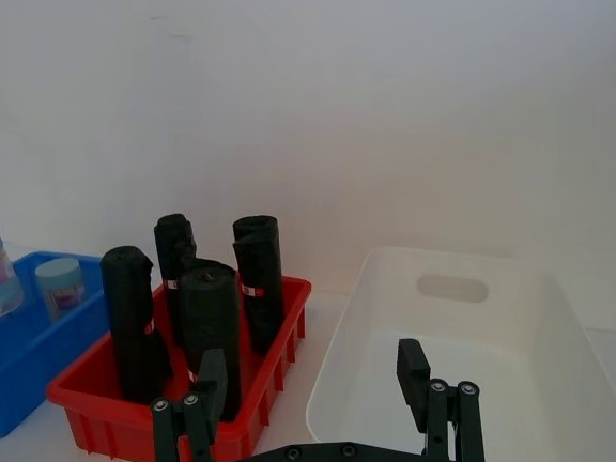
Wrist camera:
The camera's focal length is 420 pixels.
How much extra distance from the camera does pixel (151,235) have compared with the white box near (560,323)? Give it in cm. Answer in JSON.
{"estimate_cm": 29.3}
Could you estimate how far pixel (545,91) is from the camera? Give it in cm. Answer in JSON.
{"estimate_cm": 45.4}
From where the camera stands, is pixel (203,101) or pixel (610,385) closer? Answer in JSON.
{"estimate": "pixel (610,385)"}
